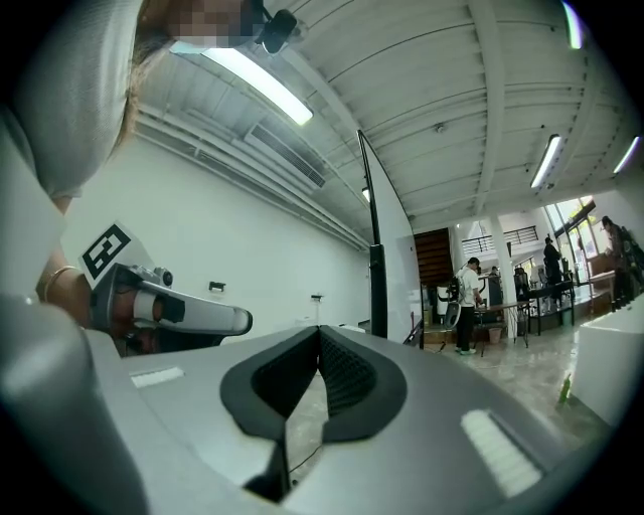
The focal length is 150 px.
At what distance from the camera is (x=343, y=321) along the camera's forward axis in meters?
3.074

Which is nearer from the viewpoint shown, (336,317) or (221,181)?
(221,181)

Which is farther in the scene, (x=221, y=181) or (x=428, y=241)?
(x=428, y=241)

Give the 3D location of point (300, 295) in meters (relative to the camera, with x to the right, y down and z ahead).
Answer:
(-0.322, 0.656, 2.335)

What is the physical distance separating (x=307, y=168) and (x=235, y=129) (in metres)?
0.990

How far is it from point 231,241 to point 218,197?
23.56 inches

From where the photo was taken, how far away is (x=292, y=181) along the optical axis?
6.302ft

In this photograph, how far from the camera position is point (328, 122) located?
1315 mm

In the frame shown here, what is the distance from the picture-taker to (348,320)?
10.563ft

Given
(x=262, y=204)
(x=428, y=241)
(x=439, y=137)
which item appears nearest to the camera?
(x=439, y=137)

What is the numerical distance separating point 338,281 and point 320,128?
272.7 cm

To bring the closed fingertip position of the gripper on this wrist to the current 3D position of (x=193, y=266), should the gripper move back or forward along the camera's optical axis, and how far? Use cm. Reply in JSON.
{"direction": "forward", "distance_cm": 119.5}

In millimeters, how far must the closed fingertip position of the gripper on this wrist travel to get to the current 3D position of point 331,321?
2960

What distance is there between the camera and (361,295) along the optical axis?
12.874 feet

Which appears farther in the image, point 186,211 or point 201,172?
point 201,172

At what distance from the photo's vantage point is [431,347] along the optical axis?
217.8cm

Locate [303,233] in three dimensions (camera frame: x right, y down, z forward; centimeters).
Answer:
(-30.9, -35.6, 267.3)

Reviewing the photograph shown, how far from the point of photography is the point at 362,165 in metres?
1.876

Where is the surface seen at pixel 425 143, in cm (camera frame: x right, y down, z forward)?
(126.9, -134.5, 138.3)

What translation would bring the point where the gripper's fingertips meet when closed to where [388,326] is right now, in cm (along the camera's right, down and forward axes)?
(17.4, 12.5, 22.5)

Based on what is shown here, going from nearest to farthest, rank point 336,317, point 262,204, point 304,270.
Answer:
1. point 262,204
2. point 304,270
3. point 336,317

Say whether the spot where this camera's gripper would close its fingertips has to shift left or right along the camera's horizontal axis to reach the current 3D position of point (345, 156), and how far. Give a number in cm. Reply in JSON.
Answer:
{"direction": "right", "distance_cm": 32.9}

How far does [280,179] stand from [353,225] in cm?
218.2

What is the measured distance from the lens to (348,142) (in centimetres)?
154.3

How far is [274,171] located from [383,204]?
66.87 inches

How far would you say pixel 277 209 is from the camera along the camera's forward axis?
7.601 feet

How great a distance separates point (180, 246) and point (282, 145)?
1576 millimetres
